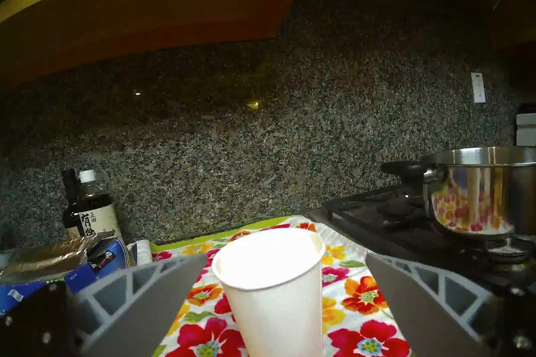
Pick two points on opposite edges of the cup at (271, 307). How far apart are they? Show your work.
True size: about 6.4 cm
Opposite edges: (230, 306), (321, 309)
Size in pixels = sqrt((321 - 230)^2 + (309 - 306)^2) = 91 px
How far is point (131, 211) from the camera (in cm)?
55.2
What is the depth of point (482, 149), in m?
0.363
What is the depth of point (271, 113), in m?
0.608
